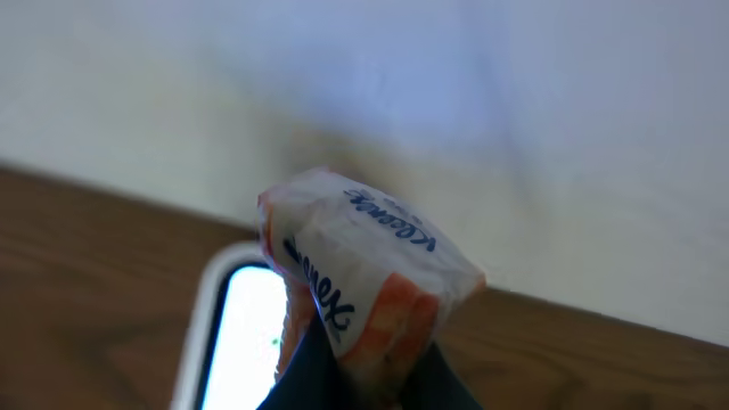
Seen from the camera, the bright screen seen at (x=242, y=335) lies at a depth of 17.1 centimetres.
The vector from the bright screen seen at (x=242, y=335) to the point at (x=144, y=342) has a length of 9.8 centimetres.
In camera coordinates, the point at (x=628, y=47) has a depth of 14.9 centimetres.
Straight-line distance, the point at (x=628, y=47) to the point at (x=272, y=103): 15.9 centimetres.
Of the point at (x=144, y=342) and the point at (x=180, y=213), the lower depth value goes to the point at (x=144, y=342).
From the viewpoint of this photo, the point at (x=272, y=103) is 18.8 centimetres away.
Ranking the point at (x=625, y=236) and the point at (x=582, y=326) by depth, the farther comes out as the point at (x=582, y=326).
